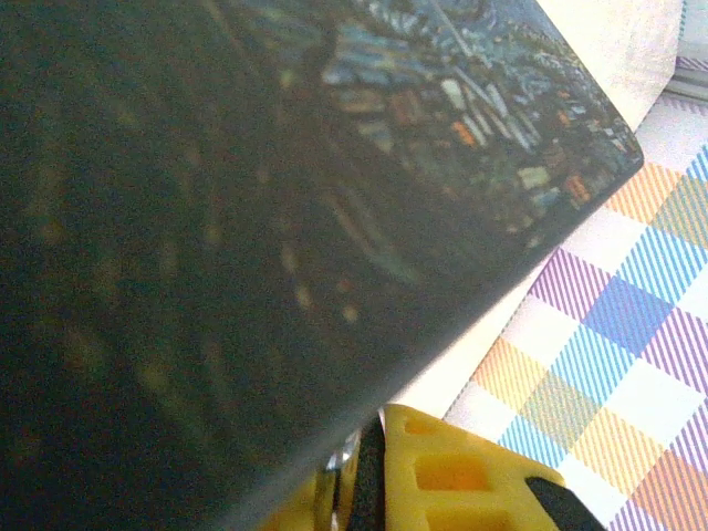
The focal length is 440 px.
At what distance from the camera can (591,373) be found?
2.134ft

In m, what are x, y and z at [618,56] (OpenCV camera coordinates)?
(0.277, -0.214, 0.438)

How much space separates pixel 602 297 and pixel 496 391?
0.223 m

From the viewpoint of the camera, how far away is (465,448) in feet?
0.234

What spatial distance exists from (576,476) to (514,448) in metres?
0.091

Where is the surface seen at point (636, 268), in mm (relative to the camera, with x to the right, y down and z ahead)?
(432, 2, 644)

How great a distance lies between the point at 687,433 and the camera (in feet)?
1.899

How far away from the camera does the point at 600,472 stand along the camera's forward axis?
62.3cm

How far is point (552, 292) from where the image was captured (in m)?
0.701

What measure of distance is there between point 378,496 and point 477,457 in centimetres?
1.7

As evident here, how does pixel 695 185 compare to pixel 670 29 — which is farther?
pixel 695 185

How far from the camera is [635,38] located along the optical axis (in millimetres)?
442

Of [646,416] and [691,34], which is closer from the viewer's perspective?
[691,34]

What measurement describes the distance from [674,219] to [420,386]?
0.453 m

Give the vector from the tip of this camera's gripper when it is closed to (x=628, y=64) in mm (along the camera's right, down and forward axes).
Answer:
(304, -255, 373)

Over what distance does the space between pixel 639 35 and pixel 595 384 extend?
46.6 cm

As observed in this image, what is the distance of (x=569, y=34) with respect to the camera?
345 millimetres

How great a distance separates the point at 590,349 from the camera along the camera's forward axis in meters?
0.657

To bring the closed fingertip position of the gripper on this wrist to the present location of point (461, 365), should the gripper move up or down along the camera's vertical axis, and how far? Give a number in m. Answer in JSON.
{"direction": "down", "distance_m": 0.104}

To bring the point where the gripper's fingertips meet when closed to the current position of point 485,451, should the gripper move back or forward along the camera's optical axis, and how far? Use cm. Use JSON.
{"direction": "back", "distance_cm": 2.3}

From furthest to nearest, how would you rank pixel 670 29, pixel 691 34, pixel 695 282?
pixel 695 282
pixel 691 34
pixel 670 29

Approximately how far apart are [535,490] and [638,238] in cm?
72.3

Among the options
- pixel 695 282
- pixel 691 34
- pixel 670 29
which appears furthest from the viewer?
pixel 695 282

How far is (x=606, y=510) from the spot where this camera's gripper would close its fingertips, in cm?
70.8

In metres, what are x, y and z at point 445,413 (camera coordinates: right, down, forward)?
(0.157, 0.236, 0.698)

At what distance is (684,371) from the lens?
0.592 metres
